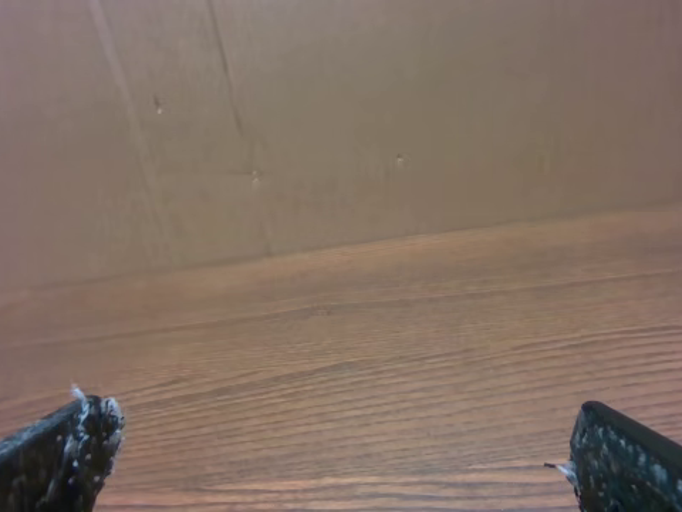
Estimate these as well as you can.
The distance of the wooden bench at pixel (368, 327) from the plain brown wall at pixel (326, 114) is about 28.2 cm.
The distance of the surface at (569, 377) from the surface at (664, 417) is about 6.4 cm.
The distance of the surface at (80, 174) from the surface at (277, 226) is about 27.8 cm.
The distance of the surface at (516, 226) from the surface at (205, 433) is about 45.5 cm.
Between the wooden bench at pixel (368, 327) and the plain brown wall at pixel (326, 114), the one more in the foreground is the wooden bench.
